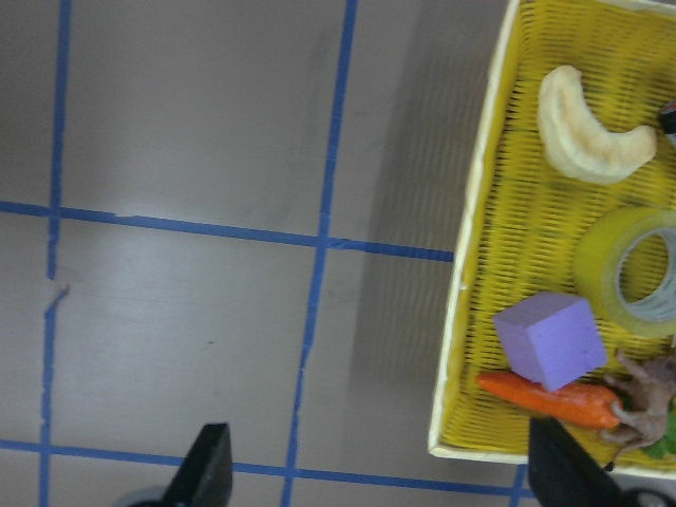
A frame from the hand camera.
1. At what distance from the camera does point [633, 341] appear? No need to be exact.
It's 474 millimeters away.
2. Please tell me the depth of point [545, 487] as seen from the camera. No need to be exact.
Roughly 134 millimeters.
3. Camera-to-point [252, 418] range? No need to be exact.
Depth: 482 millimeters.
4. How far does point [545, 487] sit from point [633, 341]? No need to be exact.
The distance is about 410 millimeters.
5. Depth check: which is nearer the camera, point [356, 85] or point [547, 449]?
I'd say point [547, 449].
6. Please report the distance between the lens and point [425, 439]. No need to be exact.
About 493 millimeters.
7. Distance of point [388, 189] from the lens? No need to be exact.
Somewhere near 449 millimeters.
